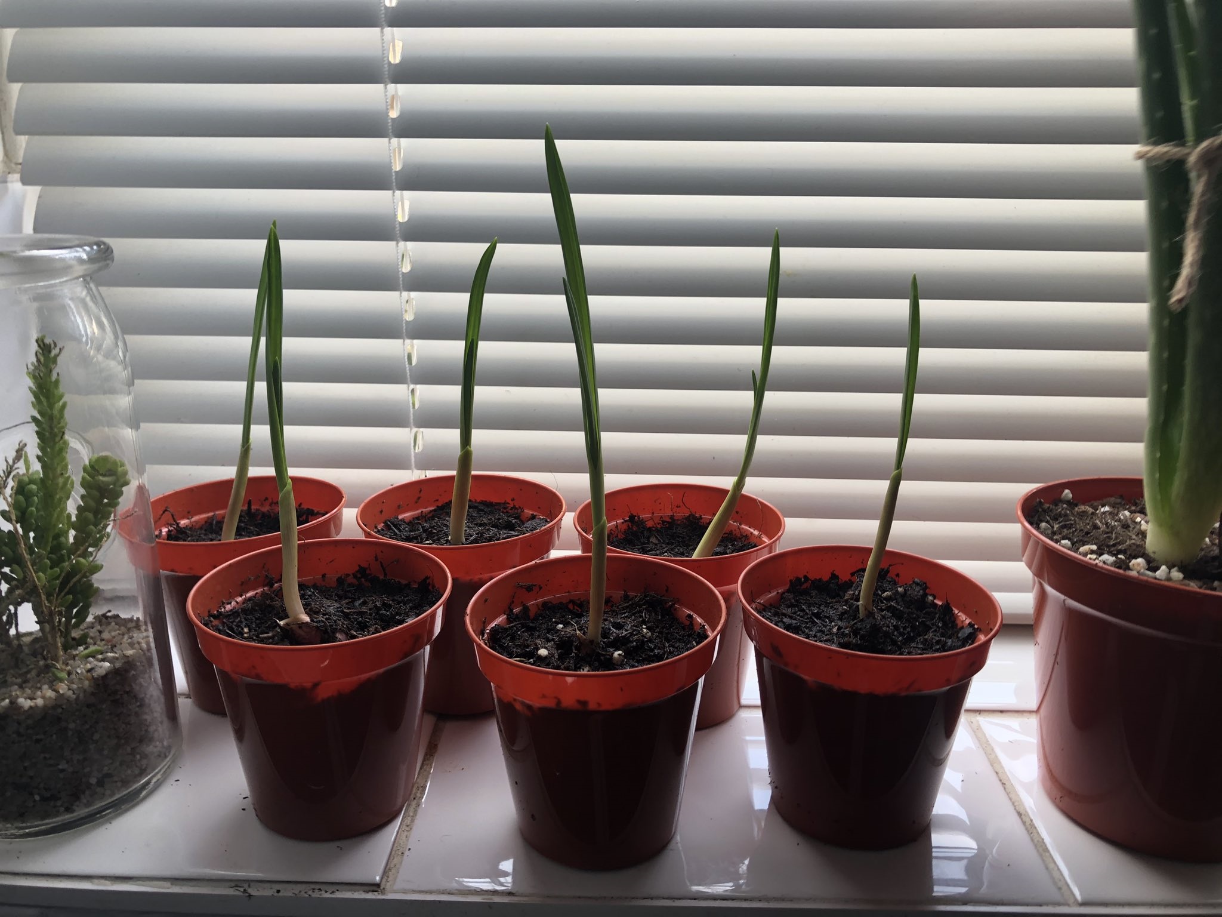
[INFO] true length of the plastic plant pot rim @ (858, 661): 8.7 cm
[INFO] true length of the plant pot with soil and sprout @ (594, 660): 26.4 cm
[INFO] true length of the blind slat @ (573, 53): 48.8 cm
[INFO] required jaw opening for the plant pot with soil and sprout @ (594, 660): 8.1 cm
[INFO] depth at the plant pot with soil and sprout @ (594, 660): 41.9 cm
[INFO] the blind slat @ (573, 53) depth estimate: 50.7 cm
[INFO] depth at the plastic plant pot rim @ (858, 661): 39.6 cm
